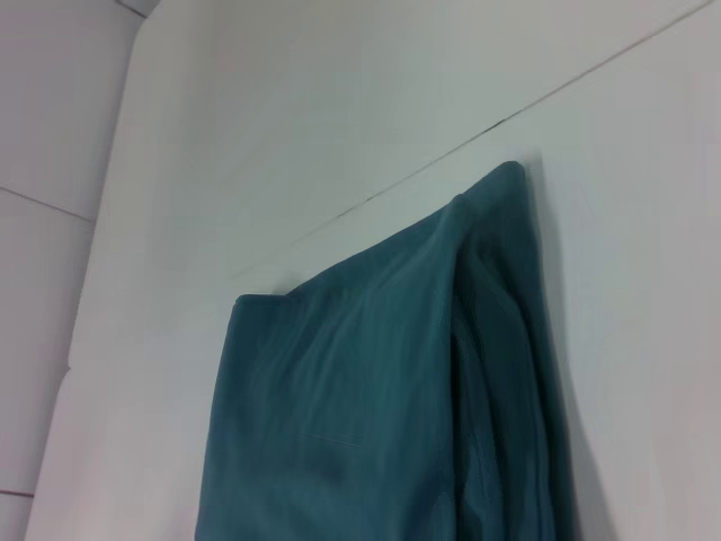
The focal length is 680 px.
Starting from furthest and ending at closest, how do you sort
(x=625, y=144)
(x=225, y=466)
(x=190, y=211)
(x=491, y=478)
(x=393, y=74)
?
(x=190, y=211), (x=393, y=74), (x=225, y=466), (x=625, y=144), (x=491, y=478)

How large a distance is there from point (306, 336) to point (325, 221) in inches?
4.28

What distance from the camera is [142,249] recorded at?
797 mm

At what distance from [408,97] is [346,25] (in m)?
0.14

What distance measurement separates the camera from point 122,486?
0.64m

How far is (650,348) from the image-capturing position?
0.945ft

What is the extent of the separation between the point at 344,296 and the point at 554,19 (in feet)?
0.69

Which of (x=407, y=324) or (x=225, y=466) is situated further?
(x=225, y=466)

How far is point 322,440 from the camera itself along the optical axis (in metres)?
0.36

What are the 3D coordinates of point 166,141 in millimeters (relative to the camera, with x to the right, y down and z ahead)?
(-250, -164, 851)

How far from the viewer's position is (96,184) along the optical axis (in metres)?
1.00

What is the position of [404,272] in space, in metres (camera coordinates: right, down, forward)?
(0.020, -0.001, 0.362)

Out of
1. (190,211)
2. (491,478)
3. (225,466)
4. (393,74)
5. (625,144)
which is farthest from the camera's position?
(190,211)

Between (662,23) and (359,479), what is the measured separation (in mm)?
265

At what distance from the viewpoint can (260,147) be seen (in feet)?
2.10

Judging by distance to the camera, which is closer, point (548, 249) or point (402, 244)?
point (548, 249)

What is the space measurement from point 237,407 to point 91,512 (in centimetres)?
33.1

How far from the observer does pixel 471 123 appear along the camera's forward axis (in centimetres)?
42.2

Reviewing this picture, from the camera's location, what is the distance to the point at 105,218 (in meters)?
0.95

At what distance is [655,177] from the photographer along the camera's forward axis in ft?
1.03

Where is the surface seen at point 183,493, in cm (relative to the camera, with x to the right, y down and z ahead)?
(-14.6, 17.4, 54.5)
